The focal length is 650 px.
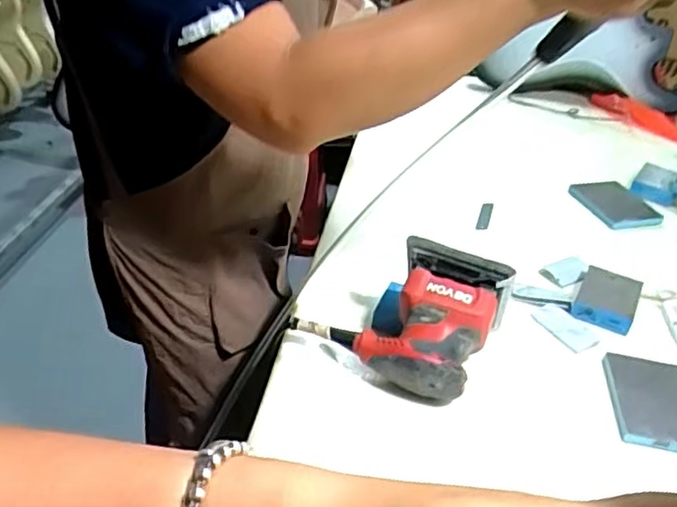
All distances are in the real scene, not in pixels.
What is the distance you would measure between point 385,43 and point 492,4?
81 mm

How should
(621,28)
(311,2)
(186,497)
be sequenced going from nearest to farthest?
(186,497) → (311,2) → (621,28)

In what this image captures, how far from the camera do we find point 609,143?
1247 millimetres

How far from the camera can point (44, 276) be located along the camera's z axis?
1.999m

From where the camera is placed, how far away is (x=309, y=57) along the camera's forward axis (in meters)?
0.465

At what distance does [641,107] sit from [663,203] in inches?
14.05

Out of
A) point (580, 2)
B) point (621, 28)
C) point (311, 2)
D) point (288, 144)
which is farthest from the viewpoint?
point (621, 28)

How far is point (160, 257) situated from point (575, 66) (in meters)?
0.908

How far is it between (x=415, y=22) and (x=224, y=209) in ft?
1.273

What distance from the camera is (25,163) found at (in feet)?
8.476

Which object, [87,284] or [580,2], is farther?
[87,284]

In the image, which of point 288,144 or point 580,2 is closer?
point 580,2

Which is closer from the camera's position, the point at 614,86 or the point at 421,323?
the point at 421,323

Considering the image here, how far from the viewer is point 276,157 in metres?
0.739

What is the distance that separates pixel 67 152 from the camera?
2.653 metres

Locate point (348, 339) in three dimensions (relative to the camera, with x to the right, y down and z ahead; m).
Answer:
(0.011, 0.089, 0.671)

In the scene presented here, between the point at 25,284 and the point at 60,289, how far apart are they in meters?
0.101

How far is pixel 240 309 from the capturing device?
81.6 cm

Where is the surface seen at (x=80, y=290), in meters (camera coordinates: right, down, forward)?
(-0.813, 0.115, 2.036)

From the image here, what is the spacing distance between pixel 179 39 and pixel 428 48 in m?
0.189

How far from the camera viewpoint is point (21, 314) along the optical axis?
1.985m

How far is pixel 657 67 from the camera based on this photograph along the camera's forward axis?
1332 millimetres

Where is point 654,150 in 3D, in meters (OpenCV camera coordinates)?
(0.606, -0.198, 1.241)
